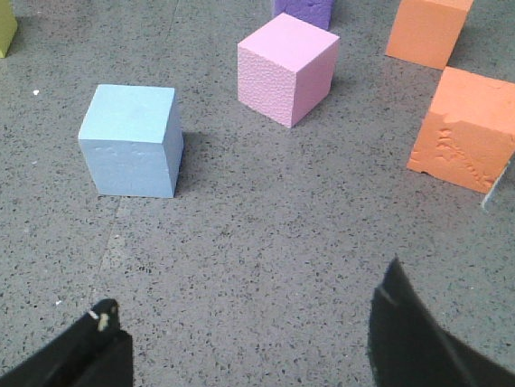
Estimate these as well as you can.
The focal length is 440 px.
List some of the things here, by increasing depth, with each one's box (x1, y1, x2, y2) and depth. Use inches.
light blue cube: [79, 84, 183, 198], 11.8 in
pink cube: [238, 14, 339, 127], 13.7 in
orange cube: [386, 0, 473, 70], 16.5 in

